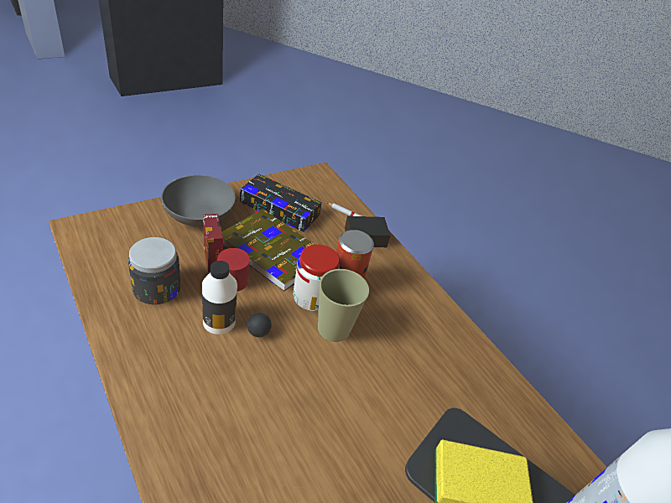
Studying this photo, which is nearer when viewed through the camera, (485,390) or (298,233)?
(485,390)

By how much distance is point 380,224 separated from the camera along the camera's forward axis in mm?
1155

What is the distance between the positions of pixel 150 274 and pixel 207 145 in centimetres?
177.1

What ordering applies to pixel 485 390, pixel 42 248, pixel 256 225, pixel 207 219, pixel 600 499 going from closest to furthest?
pixel 600 499
pixel 485 390
pixel 207 219
pixel 256 225
pixel 42 248

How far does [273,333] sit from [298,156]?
5.807 feet

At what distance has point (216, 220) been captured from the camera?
39.49 inches

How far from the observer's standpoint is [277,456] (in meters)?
0.780

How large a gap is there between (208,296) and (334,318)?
213 mm

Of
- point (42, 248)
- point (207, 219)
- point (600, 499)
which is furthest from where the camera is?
point (42, 248)

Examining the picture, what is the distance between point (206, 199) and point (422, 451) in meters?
0.754

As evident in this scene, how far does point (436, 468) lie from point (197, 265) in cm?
61.6

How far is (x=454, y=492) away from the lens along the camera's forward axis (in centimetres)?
57.1

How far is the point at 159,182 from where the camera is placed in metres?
2.286

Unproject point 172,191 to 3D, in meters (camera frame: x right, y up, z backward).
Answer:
(-0.352, 0.129, -1.133)

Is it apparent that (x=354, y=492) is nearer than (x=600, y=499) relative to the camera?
No

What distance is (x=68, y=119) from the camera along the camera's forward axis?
252.1 centimetres

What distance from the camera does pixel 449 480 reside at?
0.580 meters

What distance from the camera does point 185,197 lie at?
115.6 cm

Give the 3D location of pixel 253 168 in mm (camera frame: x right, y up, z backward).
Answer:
(-384, 392, -2470)

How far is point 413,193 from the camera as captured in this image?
8.283ft

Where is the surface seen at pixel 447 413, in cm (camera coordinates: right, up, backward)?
(14.3, -20.8, -67.2)

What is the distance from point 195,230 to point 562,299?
1622mm

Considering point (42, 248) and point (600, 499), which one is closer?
point (600, 499)
